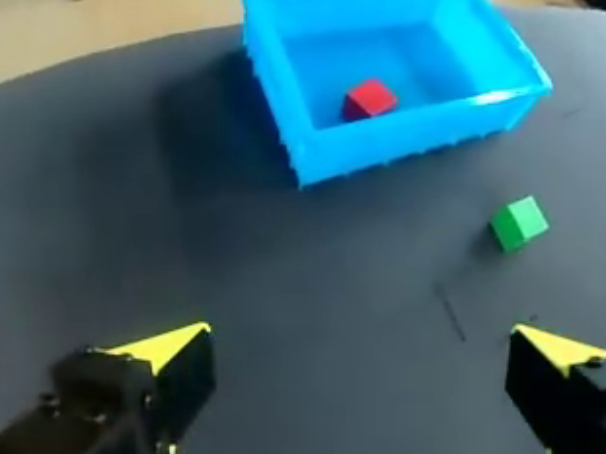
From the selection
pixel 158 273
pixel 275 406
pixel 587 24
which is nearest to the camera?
pixel 275 406

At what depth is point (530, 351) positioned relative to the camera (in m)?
0.085

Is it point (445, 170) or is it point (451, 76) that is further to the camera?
point (451, 76)

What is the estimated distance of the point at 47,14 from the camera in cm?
125.9

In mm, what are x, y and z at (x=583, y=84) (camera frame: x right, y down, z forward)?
(347, -172, 400)

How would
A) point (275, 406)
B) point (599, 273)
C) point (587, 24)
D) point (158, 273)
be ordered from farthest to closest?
point (587, 24) > point (599, 273) > point (158, 273) > point (275, 406)

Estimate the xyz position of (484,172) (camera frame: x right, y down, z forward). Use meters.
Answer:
(0.155, -0.045, 0.325)

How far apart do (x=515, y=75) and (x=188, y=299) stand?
0.326 metres

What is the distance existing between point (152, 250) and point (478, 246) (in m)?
0.241

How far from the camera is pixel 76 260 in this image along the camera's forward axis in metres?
0.262

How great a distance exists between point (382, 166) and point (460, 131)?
7.2cm

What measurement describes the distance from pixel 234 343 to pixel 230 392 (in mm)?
32

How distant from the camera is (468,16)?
34.1 centimetres

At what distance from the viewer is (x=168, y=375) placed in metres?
0.088

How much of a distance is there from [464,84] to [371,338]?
259 millimetres

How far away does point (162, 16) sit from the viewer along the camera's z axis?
4.264ft

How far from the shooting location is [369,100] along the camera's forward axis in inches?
11.70

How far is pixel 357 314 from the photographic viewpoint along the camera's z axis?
0.270 m

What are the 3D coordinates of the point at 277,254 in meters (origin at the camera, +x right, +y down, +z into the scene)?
(-0.017, 0.019, 0.281)

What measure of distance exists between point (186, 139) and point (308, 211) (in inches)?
4.43

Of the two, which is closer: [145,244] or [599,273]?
[145,244]

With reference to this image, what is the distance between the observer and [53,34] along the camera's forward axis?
122.2 centimetres

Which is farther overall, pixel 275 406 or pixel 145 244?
pixel 145 244
